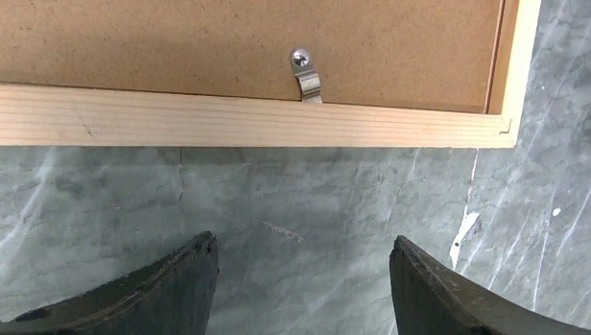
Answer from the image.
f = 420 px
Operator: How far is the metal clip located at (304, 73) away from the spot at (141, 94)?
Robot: Straight line: 5.5 cm.
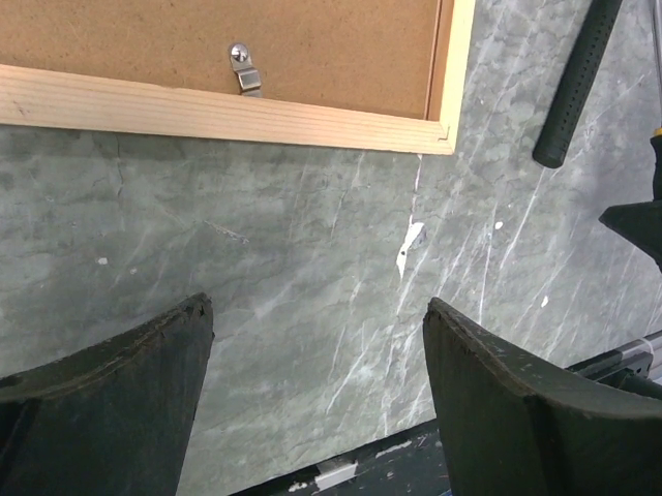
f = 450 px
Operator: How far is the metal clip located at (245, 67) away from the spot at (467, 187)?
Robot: Straight line: 15.6 cm.
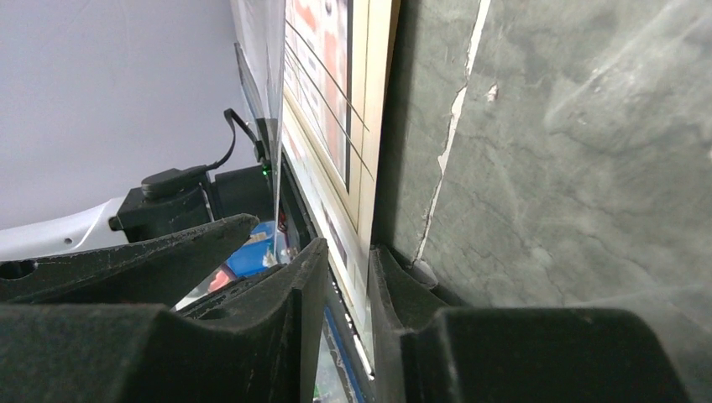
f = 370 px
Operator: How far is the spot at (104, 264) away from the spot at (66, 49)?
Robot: Straight line: 52.3 cm.
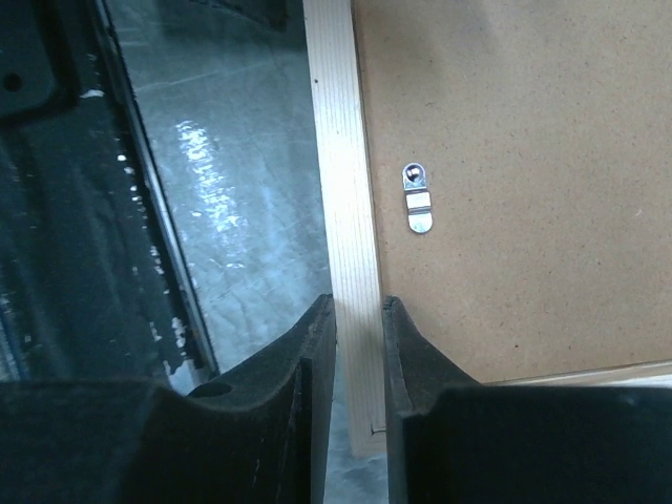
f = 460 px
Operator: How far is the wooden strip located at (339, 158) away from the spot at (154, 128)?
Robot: Straight line: 7.5 cm.
